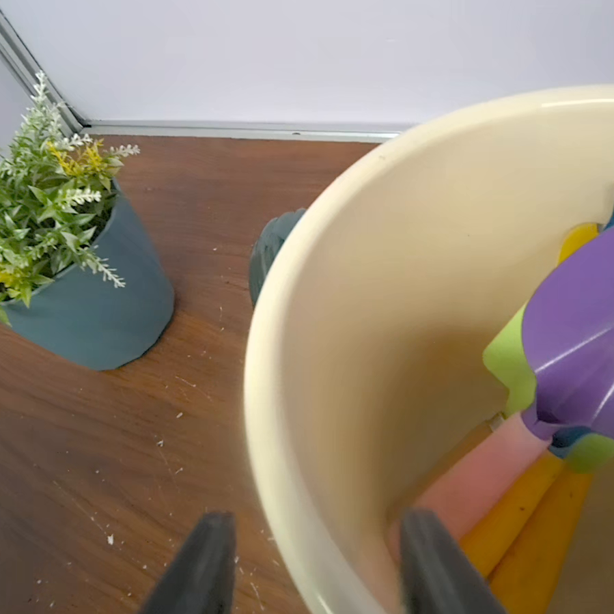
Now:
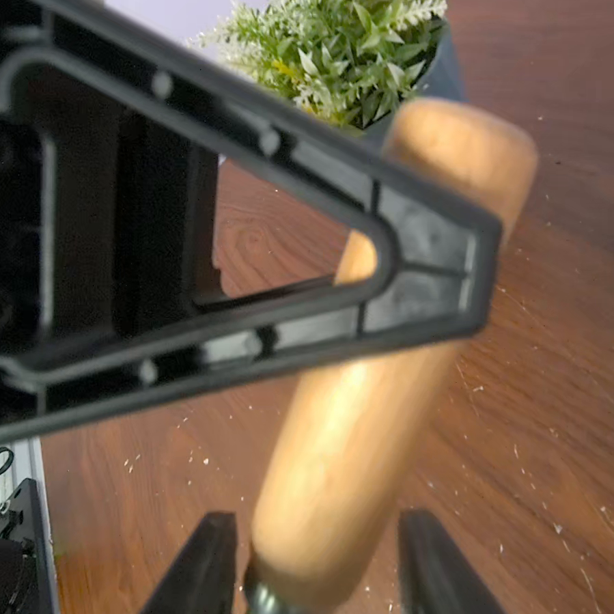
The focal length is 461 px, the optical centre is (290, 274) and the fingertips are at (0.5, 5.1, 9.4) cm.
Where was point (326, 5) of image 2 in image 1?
[7, 180]
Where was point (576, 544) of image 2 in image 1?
[247, 566]
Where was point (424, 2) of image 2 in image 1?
[87, 190]
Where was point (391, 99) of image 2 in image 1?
[72, 253]
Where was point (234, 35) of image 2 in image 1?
out of view
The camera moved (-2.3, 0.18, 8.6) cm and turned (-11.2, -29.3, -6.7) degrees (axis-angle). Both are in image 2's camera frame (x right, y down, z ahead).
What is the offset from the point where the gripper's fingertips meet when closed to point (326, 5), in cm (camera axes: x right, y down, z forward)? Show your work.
In image 1: (7, 180)
Lens distortion: small, but non-square pixels can throw off triangulation
Depth by eye: about 24.8 cm
Right of the camera: about 1.9 cm
Down from the camera: about -13.5 cm
From the fingertips = (right, down, depth) - fingertips = (1.9, -13.5, 24.8) - (0.5, 5.1, 9.4) = (1.4, -18.6, 15.4) cm
Would closing now pinch that exact spot? no
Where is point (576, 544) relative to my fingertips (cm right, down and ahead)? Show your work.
In image 1: (247, 566)
Lens distortion: small
With the camera's turn undone = (247, 566) rotated by (11.2, 29.3, 6.7) degrees = (458, 473)
Parallax in x = 458 - 576 = -118 px
Pixels from centre = 458 - 290 = 168 px
Depth = (focal length * move right - pixels from centre * move ahead) / parallax = (461 * (-2.3) - 168 * 8.6) / (-118) = (-1060.3 - 1444.8) / (-118) = -2505.1 / (-118) = 21.2 cm
Right of the camera: about 13.2 cm
Down from the camera: about 11.7 cm
From the fingertips = (right, down, depth) - fingertips = (13.2, 11.7, 21.2) - (0.5, 5.1, 9.4) = (12.7, 6.6, 11.8) cm
Would closing now pinch that exact spot? no
